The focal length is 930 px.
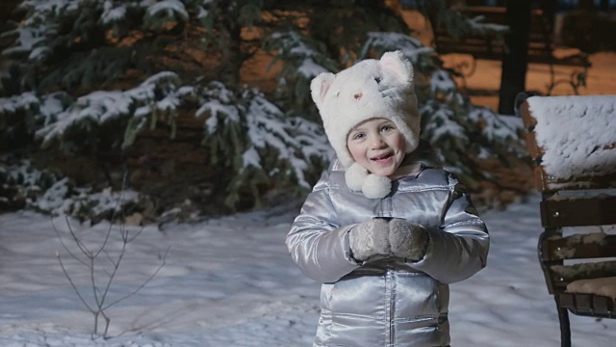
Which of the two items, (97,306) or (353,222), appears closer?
(353,222)

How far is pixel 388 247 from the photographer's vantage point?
7.25 ft

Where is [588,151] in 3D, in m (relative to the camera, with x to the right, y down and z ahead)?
(1.16, -0.09, 3.85)

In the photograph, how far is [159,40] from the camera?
693cm

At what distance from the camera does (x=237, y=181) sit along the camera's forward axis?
648 cm

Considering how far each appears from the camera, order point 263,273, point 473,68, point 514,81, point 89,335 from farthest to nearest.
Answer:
point 473,68 → point 514,81 → point 263,273 → point 89,335

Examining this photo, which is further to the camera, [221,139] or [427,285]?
[221,139]

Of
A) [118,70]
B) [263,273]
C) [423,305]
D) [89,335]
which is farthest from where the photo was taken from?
[118,70]

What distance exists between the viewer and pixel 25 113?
687 centimetres

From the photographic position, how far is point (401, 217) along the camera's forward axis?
244 cm

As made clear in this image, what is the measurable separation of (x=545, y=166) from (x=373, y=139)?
5.12 ft

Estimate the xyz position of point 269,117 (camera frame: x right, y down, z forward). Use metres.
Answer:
(-0.28, -0.40, 6.60)

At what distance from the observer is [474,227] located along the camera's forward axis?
8.09 ft

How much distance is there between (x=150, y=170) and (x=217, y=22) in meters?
1.46

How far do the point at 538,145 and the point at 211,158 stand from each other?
3.66 m

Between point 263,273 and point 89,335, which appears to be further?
point 263,273

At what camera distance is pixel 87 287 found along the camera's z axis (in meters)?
5.16

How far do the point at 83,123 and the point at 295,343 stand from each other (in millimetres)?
2754

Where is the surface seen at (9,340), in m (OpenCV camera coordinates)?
(-1.34, 0.75, 4.18)

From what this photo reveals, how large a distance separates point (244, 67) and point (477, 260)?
524 centimetres

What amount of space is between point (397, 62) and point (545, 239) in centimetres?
152

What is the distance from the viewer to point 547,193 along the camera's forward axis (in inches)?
151

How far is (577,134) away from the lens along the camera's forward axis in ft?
12.7
